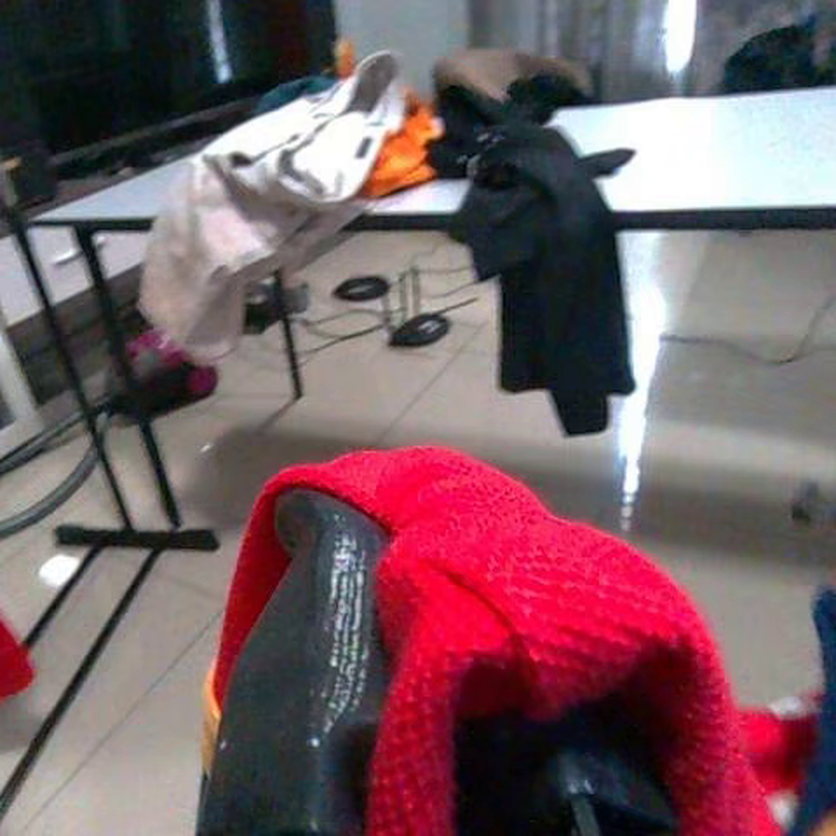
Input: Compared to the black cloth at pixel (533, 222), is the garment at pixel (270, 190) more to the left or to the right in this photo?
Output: Left
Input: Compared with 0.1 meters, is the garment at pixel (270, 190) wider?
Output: Yes
